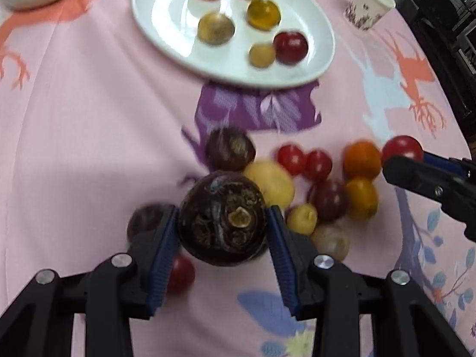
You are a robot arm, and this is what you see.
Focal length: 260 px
> After swapping the positions of the paper cup and the dark purple round fruit @ (222,215) in an editor, which side of the paper cup is the dark purple round fruit @ (222,215) on, left or right?
right
> For an observer opposite the camera and looking at it, does the paper cup appear to the left of the dark purple round fruit @ (222,215)?
yes
> Is a leftward sweep from the image centre the one that risks meeting the pink patterned cloth @ (50,151)?
yes
> If the dark purple round fruit @ (222,215) were picked up and set down right beside the paper cup, would it have moved mostly toward the camera or away from the camera?
away from the camera
